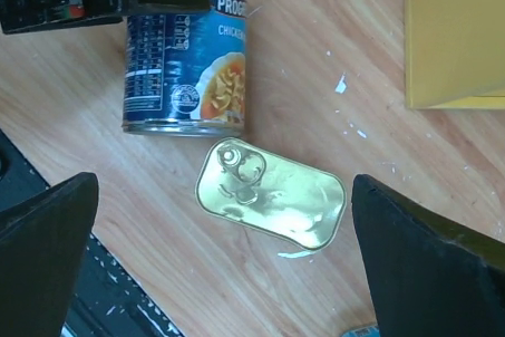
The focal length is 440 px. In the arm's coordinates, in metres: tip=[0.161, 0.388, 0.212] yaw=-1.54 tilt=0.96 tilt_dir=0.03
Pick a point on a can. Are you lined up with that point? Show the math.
Can: at (184, 82)
Going straight down, the gripper lands at: (231, 177)
Error right in the picture ≈ -0.028 m
Error up in the picture ≈ 0.058 m
Picture right, in the arm's axes = (cos(yaw), sin(yaw)) = (cos(-1.54), sin(-1.54)) = (0.031, -1.000)
Picture up, in the arm's axes = (-sin(yaw), cos(yaw)) = (1.000, 0.031)
Move = error right × picture right + error up × picture up = -0.028 × (0.031, -1.000) + 0.058 × (1.000, 0.031) = (0.057, 0.030) m
Target = tip + move = (0.161, 0.388) + (0.057, 0.030) = (0.218, 0.418) m
Length of the move = √(0.057² + 0.030²) = 0.064 m
Lined up (within 0.02 m)? 0.064 ≥ 0.02, so no
